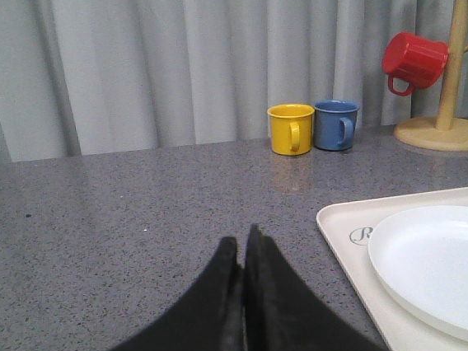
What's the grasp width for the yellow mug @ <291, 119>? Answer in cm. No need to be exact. Approximately 7 cm.
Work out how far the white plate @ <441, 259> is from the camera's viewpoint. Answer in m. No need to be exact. Approximately 0.39 m.
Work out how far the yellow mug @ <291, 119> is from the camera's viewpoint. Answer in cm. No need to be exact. Approximately 63 cm.
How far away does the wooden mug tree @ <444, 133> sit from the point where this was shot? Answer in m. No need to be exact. Approximately 0.68 m.
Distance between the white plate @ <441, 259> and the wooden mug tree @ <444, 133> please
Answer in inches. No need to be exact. Approximately 14 in.
